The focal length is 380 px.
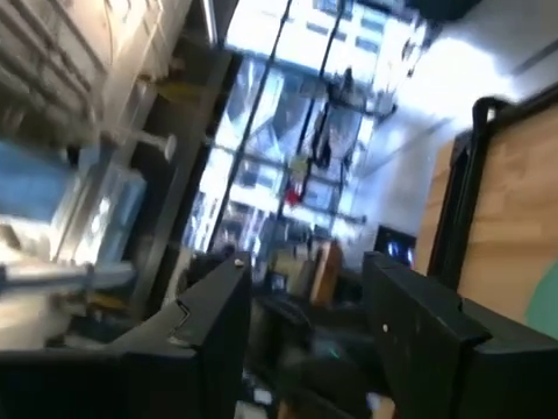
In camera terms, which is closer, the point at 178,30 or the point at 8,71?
the point at 8,71

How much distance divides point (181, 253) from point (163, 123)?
5.089 ft

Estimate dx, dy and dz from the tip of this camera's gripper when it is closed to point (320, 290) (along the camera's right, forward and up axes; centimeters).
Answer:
(15.8, 144.6, -31.2)

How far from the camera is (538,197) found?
1.575ft

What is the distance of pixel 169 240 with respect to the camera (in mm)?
4203

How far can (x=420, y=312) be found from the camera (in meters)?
0.073

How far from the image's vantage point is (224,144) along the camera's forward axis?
4.465 meters

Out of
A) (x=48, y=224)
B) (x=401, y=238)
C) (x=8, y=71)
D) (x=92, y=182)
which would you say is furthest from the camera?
(x=92, y=182)

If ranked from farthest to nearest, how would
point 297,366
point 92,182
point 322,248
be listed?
point 92,182 → point 322,248 → point 297,366

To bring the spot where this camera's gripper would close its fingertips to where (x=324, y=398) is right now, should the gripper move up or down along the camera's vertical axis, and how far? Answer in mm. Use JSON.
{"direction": "down", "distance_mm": 132}

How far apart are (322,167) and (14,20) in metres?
3.094

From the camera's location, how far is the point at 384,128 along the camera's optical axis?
4412mm

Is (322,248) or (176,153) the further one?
(176,153)

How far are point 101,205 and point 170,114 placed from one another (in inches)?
56.90

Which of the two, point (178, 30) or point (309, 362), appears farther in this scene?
point (178, 30)

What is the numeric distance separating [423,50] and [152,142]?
3018mm

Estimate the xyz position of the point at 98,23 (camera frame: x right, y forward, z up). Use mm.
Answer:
(-1529, 3163, 1568)

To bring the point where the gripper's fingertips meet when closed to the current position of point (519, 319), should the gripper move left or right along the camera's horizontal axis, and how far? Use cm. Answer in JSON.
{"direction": "right", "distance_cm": 27.7}

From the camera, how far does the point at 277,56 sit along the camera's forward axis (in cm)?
467.2

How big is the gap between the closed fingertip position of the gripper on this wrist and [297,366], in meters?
0.230

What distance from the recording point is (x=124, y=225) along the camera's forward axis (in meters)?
4.061

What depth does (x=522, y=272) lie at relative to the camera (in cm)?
46.7

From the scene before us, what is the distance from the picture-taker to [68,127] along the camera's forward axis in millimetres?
3106

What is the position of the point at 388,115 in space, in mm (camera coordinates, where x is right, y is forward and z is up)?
(1268, 4370, 1082)

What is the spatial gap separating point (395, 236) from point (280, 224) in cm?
222.3

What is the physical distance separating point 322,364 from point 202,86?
468.7 centimetres

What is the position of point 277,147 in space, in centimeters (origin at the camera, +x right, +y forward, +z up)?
(-2.2, 447.3, 73.3)
